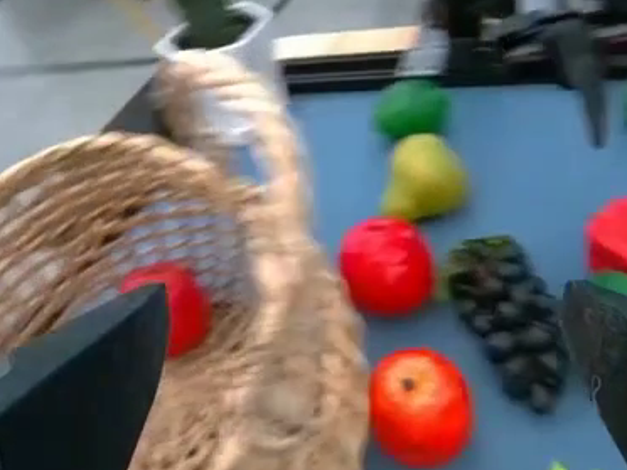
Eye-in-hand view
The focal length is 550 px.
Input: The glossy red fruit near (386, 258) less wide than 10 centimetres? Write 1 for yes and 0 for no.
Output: 1
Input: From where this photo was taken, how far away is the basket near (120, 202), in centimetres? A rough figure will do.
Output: 42
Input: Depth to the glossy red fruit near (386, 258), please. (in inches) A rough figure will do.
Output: 17
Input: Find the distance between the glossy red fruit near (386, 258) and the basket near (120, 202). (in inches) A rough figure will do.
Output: 8
